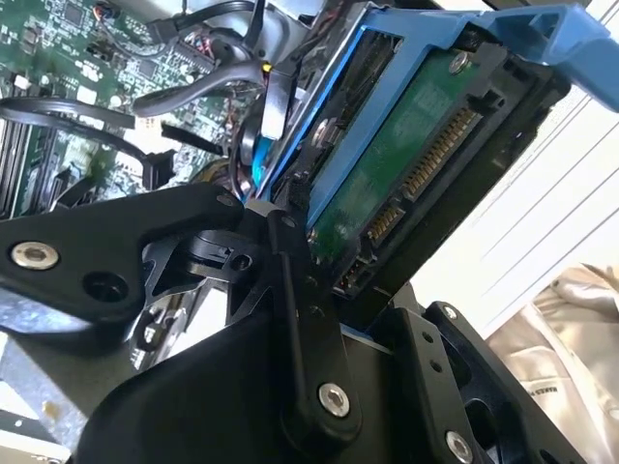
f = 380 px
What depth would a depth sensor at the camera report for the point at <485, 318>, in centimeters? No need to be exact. Roughly 47 centimetres.
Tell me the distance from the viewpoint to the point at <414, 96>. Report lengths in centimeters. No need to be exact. That's 11 centimetres.
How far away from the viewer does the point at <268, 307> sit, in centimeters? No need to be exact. I'd estimate 9 centimetres.
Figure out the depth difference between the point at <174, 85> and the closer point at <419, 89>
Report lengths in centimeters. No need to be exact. Something like 20 centimetres.
